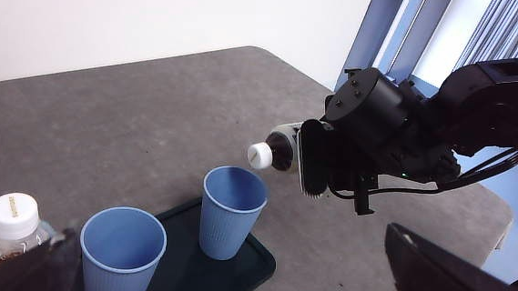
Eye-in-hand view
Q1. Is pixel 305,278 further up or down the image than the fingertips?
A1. down

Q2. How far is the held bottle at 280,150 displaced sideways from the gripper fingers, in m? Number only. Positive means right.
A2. 0.054

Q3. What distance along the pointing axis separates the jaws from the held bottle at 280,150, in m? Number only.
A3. 0.339

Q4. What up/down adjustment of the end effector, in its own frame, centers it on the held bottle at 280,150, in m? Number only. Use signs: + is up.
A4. -0.110

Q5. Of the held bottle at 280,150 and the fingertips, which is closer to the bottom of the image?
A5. the fingertips

